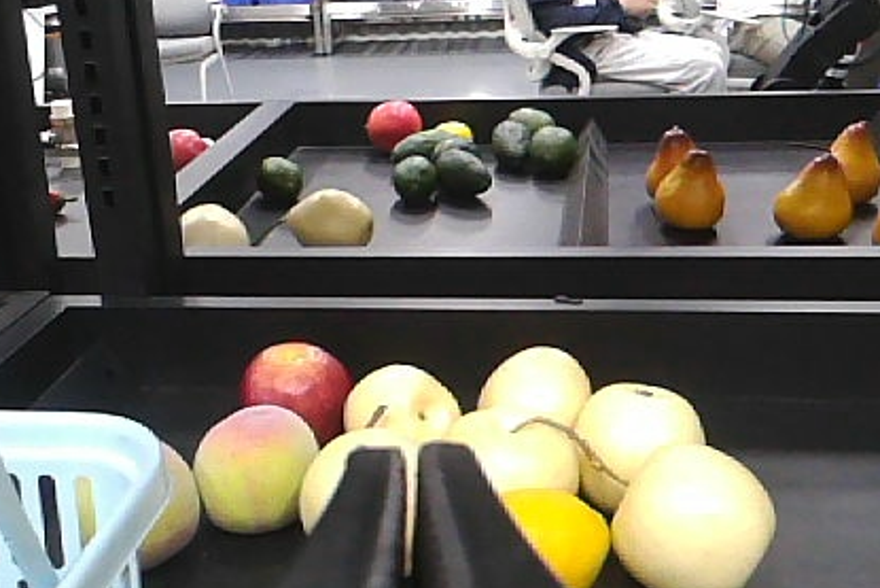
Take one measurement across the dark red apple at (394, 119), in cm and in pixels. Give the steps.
Actual size ≈ 8.0 cm
Edge pixels: (370, 137), (415, 106)
Size in the image = sqrt((415 - 370)^2 + (137 - 106)^2) = 55 px
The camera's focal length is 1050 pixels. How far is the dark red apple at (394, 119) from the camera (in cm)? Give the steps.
Depth = focal length * actual size / size in the image = 1050 * 8.0 / 55 = 152.7 cm
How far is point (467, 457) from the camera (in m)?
0.11
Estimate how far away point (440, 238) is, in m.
1.16
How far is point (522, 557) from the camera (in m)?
0.09
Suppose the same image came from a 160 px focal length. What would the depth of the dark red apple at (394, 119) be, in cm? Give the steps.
Depth = focal length * actual size / size in the image = 160 * 8.0 / 55 = 23.3 cm
